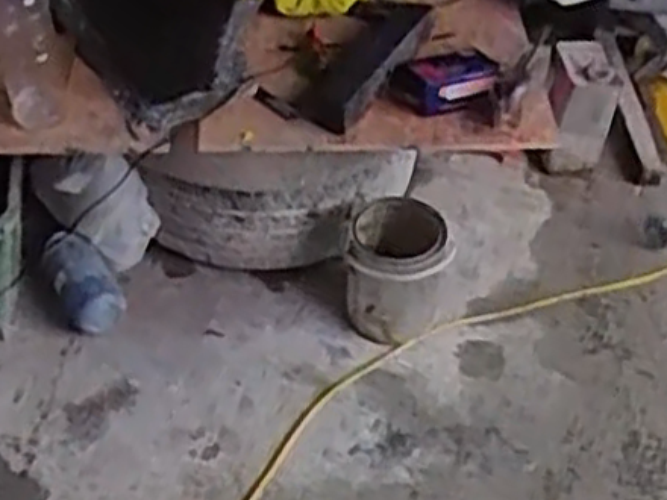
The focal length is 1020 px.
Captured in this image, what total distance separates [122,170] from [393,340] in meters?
0.564

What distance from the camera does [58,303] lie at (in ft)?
6.246

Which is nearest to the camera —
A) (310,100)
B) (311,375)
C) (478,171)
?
(310,100)

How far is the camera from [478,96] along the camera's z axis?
1.587 meters

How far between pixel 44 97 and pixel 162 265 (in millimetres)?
452

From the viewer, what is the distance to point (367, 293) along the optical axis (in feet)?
5.797

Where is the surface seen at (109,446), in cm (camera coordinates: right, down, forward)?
(-36.2, 31.9, 168.9)

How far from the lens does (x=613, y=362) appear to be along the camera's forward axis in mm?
1818

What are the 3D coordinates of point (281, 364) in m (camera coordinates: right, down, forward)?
(-0.091, 0.201, 1.812)

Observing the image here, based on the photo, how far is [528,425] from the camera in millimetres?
1725

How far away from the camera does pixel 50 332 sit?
5.893ft

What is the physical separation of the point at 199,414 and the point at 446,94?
66.7 centimetres

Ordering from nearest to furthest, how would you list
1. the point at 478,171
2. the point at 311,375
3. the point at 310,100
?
the point at 310,100 → the point at 311,375 → the point at 478,171

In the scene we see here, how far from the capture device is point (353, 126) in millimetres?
1580

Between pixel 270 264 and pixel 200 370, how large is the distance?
249mm

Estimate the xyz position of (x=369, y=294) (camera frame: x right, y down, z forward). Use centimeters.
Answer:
(6.2, 7.7, 176.2)

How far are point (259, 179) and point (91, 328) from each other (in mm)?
396

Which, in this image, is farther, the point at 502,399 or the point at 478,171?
the point at 478,171

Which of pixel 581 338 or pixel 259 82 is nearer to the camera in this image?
pixel 259 82

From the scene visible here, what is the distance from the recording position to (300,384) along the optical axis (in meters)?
1.790

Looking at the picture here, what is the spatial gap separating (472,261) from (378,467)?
0.509m

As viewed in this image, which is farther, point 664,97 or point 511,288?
point 664,97

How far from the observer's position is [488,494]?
1632mm
